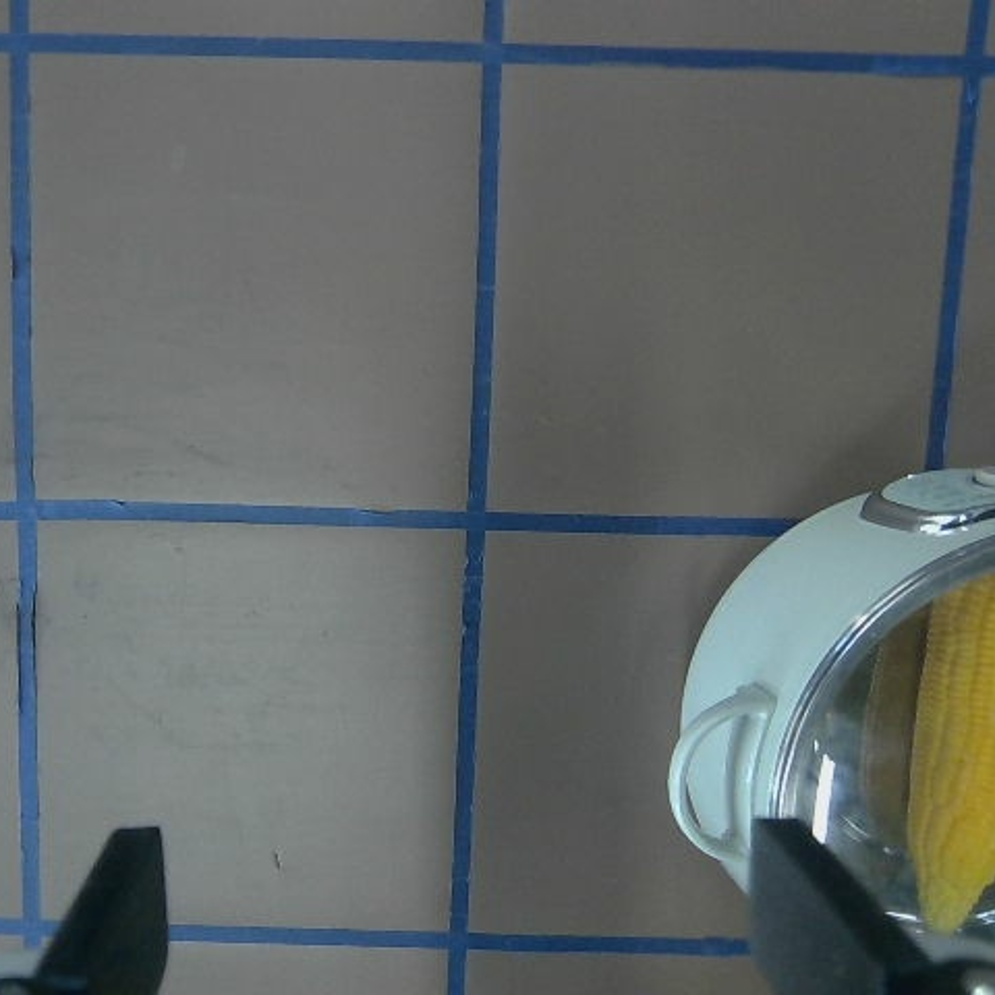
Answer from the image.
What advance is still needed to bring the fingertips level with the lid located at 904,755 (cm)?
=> 29.9 centimetres more.
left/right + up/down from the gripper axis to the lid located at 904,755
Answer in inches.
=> The gripper should go 9.7 inches to the right and 3.9 inches down.
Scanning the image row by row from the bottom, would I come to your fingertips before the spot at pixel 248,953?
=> No.
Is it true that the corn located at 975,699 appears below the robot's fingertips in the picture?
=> No.
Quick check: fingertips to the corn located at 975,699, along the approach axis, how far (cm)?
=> The corn located at 975,699: 26.2 centimetres.
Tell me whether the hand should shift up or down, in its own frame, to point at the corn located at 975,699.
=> Move down.
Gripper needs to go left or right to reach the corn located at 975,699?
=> Right!
